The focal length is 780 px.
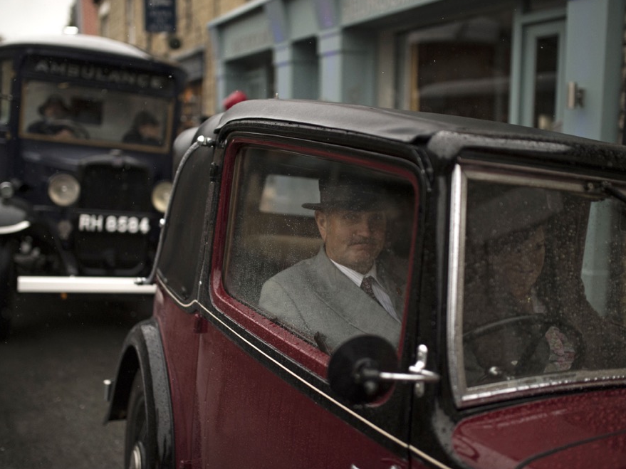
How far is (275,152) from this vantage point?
2300mm

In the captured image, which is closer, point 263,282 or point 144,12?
point 263,282

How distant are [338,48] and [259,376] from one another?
8.62 meters

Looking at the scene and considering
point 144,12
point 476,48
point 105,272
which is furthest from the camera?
point 144,12

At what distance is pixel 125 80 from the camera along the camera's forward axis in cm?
756

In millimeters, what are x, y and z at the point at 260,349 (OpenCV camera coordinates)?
(-141, 309, 2089)

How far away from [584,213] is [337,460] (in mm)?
790

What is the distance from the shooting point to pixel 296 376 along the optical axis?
190 cm

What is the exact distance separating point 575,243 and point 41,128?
6.45m

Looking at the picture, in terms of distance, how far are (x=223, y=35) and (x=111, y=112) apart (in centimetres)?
724

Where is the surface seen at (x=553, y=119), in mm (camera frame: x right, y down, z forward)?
(2158, -1031, 6930)

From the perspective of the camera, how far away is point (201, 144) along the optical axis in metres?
2.82

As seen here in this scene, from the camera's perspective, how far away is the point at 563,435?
1452mm

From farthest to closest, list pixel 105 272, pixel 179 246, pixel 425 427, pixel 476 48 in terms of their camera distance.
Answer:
1. pixel 476 48
2. pixel 105 272
3. pixel 179 246
4. pixel 425 427

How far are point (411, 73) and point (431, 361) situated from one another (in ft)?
27.7

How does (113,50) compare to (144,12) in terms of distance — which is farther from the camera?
(144,12)

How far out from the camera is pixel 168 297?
3.07 m

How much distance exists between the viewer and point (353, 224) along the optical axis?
201cm

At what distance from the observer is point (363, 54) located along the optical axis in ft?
33.6

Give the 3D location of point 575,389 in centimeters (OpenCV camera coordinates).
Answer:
(55, 33, 161)

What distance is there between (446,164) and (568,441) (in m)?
0.57

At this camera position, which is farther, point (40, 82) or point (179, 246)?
point (40, 82)

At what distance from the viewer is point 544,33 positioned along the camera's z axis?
7.04 m
